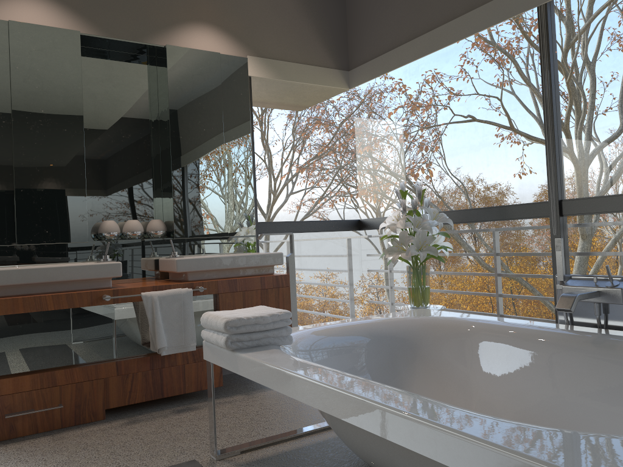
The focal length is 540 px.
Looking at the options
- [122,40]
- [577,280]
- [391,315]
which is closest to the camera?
[577,280]

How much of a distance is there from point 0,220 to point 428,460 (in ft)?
9.01

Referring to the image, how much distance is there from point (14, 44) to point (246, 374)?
2.52 m

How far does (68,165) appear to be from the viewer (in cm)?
332

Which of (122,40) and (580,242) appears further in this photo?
(580,242)

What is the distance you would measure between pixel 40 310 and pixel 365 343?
66.5 inches

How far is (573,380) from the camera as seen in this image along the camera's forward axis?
2.08m

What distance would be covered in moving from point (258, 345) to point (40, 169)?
195cm

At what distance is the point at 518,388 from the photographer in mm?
2260

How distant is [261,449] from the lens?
7.92 feet

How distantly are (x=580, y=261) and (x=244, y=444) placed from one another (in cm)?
1392

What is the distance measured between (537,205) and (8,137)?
311cm

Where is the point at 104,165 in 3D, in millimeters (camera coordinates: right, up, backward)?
(-1405, 428, -3659)

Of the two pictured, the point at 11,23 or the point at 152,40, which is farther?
the point at 152,40

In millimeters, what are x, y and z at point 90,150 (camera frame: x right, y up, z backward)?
(-1482, 521, -3616)

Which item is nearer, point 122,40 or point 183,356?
point 183,356

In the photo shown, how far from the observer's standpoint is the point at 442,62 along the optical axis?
6.14 meters

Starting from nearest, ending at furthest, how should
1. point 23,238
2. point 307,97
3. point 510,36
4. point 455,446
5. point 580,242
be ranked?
point 455,446
point 23,238
point 510,36
point 307,97
point 580,242

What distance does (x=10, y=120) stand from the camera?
3178 millimetres

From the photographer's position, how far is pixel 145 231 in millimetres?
3785

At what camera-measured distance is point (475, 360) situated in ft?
8.16

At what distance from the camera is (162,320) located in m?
3.05

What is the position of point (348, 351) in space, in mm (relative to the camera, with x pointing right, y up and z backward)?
(178, -587, -2571)
